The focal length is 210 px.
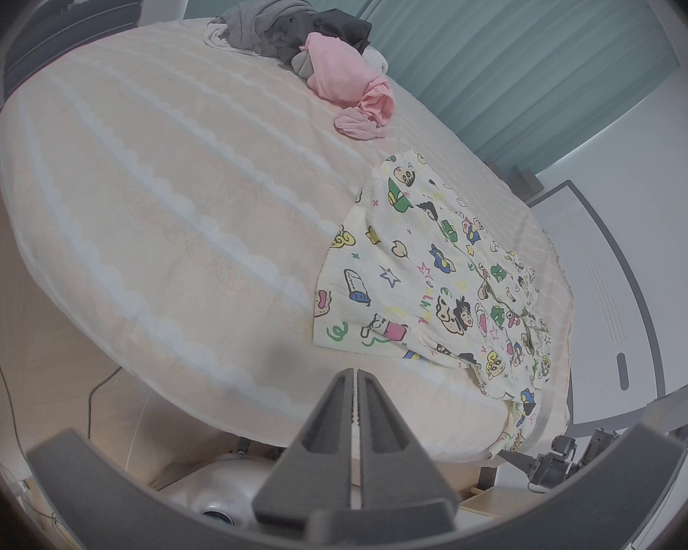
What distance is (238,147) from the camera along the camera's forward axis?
7.17 inches

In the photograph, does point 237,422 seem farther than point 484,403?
No

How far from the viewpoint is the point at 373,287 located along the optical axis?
0.619 ft

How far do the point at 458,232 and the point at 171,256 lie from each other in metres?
0.400

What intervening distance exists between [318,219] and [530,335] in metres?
0.518

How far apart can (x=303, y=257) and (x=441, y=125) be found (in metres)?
1.225

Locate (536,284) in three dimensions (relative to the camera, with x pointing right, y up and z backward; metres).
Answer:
(0.639, -0.038, -0.515)

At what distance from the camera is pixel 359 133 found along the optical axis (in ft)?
0.975

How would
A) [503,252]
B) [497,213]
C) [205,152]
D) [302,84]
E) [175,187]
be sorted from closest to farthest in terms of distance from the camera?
[175,187] → [205,152] → [302,84] → [503,252] → [497,213]

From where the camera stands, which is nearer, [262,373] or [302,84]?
[262,373]

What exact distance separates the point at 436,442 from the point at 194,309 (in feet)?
0.877

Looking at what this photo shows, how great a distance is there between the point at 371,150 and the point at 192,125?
0.264 meters

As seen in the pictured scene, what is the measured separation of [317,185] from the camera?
0.216 metres

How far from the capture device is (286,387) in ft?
0.441

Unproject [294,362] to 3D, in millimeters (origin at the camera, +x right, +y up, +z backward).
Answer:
(-36, -64, -142)

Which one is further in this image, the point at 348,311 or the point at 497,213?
the point at 497,213

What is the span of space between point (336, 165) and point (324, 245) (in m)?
0.129

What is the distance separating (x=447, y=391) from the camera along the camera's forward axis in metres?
0.197

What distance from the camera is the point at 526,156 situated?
1131 mm

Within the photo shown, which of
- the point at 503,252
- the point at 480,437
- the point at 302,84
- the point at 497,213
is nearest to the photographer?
the point at 480,437

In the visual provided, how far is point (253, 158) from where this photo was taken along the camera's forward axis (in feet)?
0.614

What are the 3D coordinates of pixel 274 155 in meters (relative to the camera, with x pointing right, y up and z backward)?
(-0.079, 0.134, -0.203)

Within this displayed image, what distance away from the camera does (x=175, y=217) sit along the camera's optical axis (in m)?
0.129
